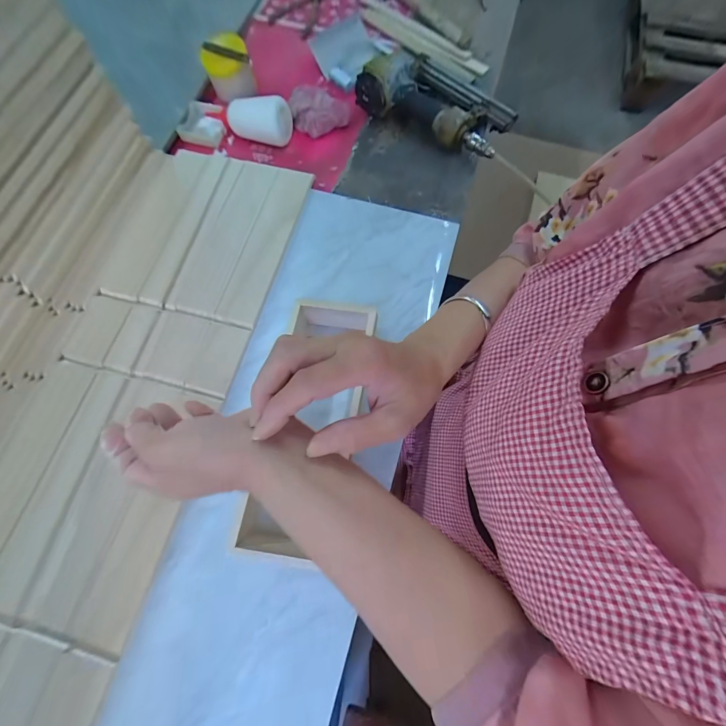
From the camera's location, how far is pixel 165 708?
31.5cm

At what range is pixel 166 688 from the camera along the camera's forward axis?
32.0 cm

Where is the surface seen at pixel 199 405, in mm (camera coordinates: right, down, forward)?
(-148, 39, 284)

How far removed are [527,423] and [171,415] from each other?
11.23 inches

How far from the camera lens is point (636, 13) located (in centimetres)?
142.6

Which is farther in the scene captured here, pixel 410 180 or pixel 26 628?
pixel 410 180

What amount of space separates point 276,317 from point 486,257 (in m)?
0.733

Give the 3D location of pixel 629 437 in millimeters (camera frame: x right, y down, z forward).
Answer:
(124, 35, 145)

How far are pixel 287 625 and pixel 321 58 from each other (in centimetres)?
87.8

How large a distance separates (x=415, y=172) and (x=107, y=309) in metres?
0.510

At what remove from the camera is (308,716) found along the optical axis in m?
0.316

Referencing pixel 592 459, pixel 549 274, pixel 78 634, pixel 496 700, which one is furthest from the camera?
pixel 78 634

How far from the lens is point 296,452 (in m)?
0.205

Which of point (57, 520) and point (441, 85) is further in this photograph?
point (441, 85)

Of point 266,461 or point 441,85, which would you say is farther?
point 441,85

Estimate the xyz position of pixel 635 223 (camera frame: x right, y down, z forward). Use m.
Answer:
(0.157, -0.081, 0.181)

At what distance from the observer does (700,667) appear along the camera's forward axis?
10.3 centimetres

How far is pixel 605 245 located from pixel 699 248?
0.159 feet

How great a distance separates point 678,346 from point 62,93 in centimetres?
64.2

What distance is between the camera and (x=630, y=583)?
0.408 ft

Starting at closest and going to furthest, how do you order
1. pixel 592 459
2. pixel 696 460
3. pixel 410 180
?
pixel 696 460
pixel 592 459
pixel 410 180

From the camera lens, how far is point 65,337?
421 millimetres

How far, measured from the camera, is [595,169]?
0.830 ft
